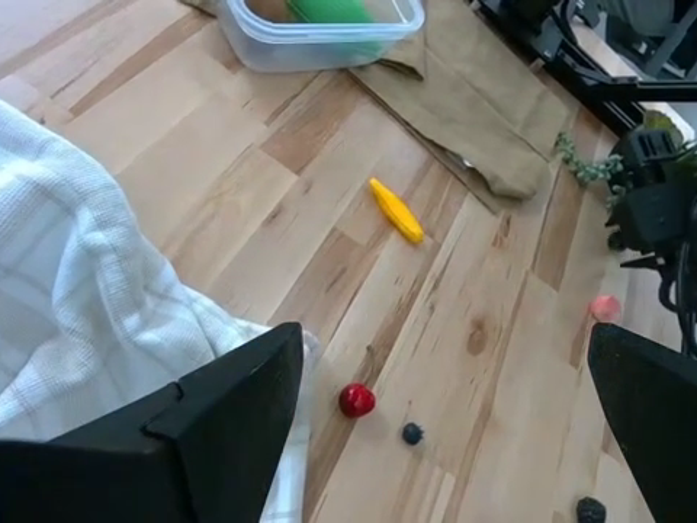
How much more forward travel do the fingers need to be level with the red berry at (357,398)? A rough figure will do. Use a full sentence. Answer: Along the tool axis, the red berry at (357,398) sits beyond the tool tip by 0.17 m.
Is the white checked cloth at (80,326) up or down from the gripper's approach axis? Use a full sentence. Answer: To aim directly at the white checked cloth at (80,326), the end effector must shift, in its own frame, down.
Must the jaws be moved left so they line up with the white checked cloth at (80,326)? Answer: yes
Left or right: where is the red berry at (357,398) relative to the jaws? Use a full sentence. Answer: The side of the gripper that the red berry at (357,398) is on is the left.
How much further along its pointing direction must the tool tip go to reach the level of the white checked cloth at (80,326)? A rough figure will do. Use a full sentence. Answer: The fingertips would draw even with the white checked cloth at (80,326) after a forward move of 0.11 m.
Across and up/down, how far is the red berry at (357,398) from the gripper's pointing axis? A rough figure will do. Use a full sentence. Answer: To line the gripper up with the red berry at (357,398) in its own frame, it should move 0.05 m to the left and 0.13 m down.
